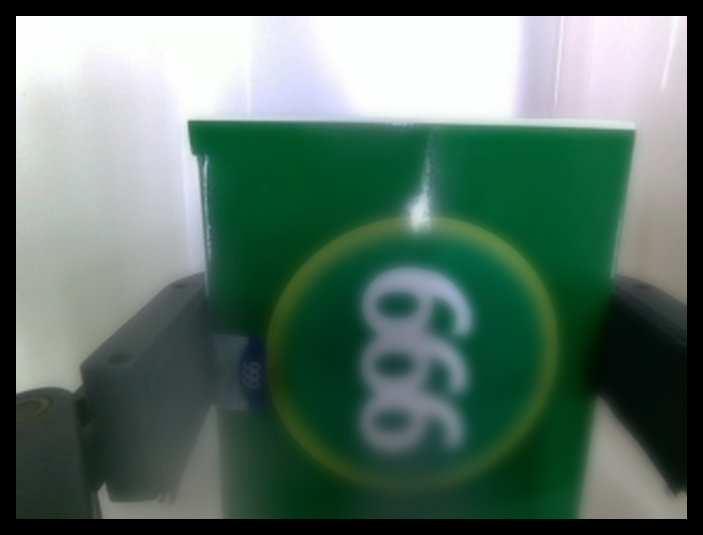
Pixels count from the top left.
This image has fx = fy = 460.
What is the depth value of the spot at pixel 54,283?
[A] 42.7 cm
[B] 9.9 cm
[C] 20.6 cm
C
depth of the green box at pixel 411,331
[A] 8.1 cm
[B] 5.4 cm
A
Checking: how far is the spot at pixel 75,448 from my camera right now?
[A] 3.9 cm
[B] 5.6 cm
B
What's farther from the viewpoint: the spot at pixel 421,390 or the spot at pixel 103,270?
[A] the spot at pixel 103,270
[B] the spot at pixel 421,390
A
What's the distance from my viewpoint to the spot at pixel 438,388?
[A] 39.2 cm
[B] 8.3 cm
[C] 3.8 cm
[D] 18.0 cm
B
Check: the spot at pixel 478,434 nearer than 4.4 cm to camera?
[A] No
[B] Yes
A
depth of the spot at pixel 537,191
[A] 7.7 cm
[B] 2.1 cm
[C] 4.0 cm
A
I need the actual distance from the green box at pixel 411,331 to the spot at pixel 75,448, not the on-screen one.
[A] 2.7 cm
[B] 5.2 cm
B
